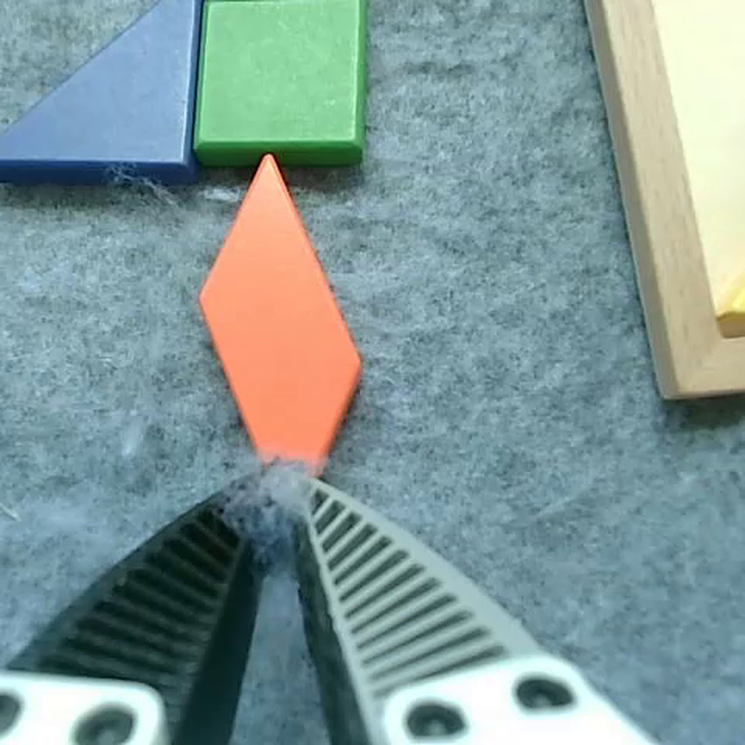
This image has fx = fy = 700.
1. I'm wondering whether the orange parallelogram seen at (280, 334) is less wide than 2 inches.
yes
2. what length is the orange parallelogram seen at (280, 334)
2 inches
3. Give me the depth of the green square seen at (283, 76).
6 inches
